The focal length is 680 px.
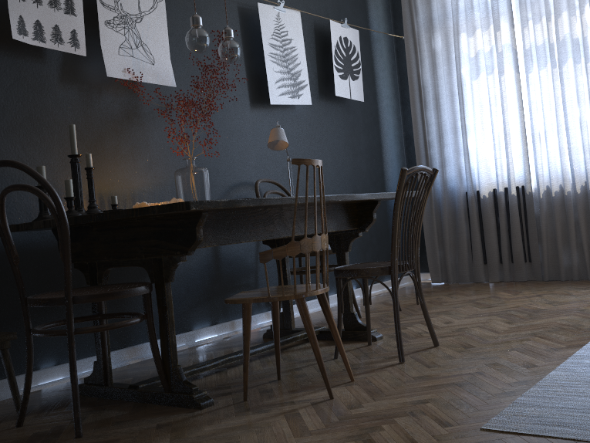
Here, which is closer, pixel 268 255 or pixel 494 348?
pixel 268 255

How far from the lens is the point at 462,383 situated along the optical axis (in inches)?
95.5

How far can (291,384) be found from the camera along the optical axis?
2.66 m

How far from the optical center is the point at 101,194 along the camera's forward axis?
3429 millimetres

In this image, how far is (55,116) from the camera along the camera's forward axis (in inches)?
128

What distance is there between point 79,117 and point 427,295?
9.16ft

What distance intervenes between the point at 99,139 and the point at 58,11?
631 mm

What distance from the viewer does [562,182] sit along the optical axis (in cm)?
505

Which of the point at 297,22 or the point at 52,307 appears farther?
the point at 297,22

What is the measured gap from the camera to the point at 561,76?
497 cm

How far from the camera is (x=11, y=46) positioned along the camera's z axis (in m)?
3.10

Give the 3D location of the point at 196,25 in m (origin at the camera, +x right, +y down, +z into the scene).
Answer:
(-0.44, -0.88, 3.07)

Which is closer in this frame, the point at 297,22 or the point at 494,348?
the point at 494,348

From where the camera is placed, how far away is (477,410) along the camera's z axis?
6.85ft

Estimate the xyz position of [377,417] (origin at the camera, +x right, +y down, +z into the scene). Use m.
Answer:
(0.25, 0.61, 2.12)

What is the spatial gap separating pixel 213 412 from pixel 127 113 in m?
1.83

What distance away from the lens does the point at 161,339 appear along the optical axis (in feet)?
8.37

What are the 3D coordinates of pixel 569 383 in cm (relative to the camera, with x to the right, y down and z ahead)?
(92, 54, 227)

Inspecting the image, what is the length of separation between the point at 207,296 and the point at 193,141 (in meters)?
0.92

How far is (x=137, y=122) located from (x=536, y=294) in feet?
9.08

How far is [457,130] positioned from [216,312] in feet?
8.82

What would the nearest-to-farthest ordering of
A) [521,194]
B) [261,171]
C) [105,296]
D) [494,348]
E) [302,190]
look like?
[105,296] → [494,348] → [261,171] → [302,190] → [521,194]

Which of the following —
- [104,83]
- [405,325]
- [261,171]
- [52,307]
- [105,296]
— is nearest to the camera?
[105,296]
